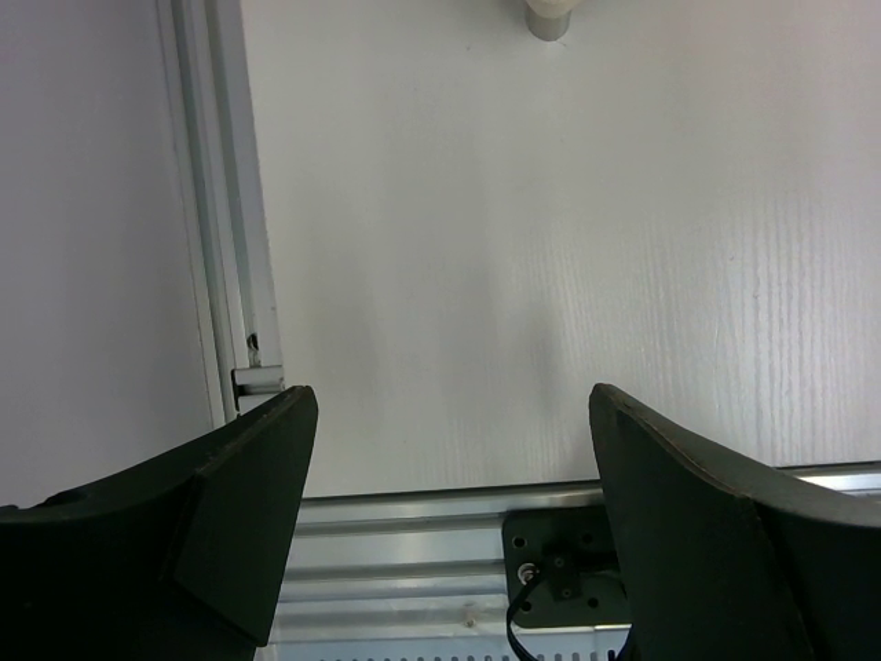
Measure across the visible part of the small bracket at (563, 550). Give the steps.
True size ~ 7.3 cm
Edge pixels: (561, 508), (569, 626)
Apparent size = sqrt((569 - 561)**2 + (626 - 508)**2) = 118 px
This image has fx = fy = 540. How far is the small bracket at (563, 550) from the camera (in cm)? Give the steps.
Distance from the camera = focal length * true size / apparent size = 540 * 7.3 / 118 = 33.4 cm
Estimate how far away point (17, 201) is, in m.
0.256
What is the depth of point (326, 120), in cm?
32.7
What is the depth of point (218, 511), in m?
0.089
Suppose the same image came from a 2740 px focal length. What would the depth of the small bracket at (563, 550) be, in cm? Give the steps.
Distance from the camera = focal length * true size / apparent size = 2740 * 7.3 / 118 = 169.5 cm
